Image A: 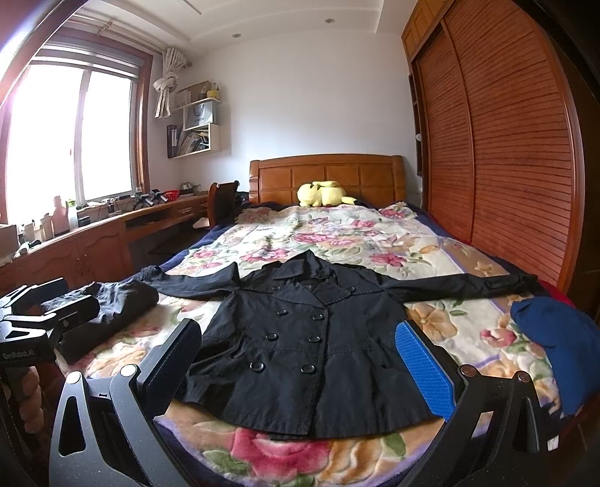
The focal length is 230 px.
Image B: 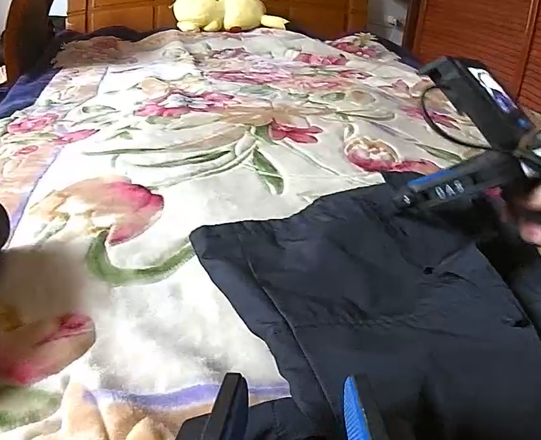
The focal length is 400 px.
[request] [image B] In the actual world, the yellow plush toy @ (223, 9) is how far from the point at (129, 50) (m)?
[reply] around 0.40m
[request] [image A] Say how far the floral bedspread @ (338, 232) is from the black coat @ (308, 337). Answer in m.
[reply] around 0.88m
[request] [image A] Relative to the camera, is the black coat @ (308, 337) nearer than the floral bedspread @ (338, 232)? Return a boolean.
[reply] true
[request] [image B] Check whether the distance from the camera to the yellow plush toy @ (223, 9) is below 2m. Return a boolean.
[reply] true
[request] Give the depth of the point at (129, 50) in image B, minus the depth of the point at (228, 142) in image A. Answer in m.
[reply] -0.73m
